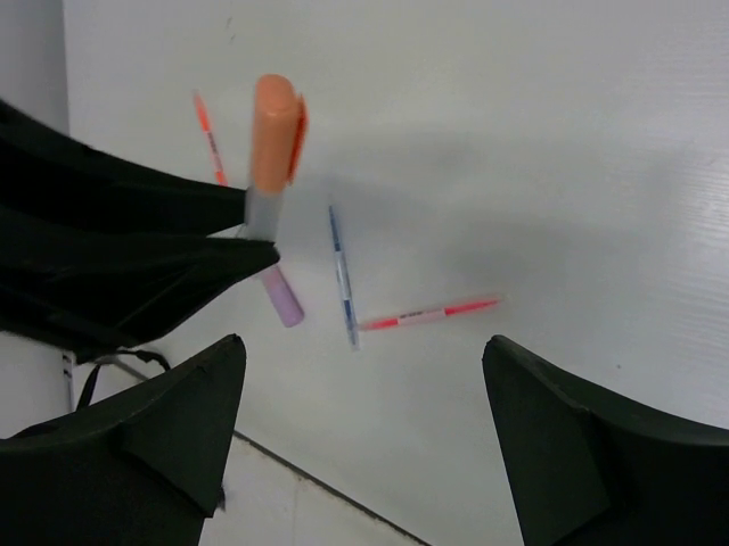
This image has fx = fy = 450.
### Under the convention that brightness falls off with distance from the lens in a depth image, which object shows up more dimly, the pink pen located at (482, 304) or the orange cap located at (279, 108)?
The pink pen.

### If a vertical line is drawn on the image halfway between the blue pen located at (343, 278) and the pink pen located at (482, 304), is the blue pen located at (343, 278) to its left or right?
Left.

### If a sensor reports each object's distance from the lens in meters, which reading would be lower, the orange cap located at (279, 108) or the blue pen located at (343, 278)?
The orange cap.

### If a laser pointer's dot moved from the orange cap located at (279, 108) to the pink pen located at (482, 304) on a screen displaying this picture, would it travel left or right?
Right.

